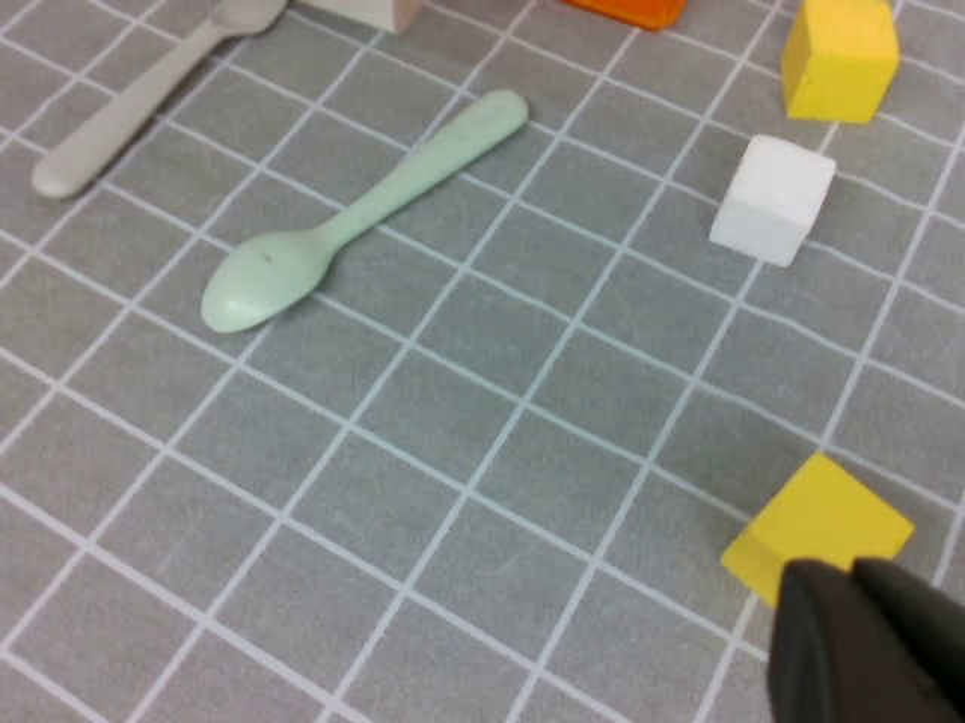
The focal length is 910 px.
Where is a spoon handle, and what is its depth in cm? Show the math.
Pixel: (501, 112)
Endpoints: (410, 155), (433, 185)
Apparent span = √((433 − 410)² + (185 − 155)²) = 38 px
Actual span ≈ 1.5 cm
Depth = focal length × actual span ÷ apparent span = 910 × 1.5 ÷ 38 = 35.9 cm
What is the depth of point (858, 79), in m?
0.362
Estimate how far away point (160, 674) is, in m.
0.277
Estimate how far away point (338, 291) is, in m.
0.341
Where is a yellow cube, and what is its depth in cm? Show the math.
Pixel: (839, 61)
Endpoints: (781, 61), (897, 61)
Apparent span = 897 − 781 = 116 px
Actual span ≈ 4.8 cm
Depth = focal length × actual span ÷ apparent span = 910 × 4.8 ÷ 116 = 37.7 cm
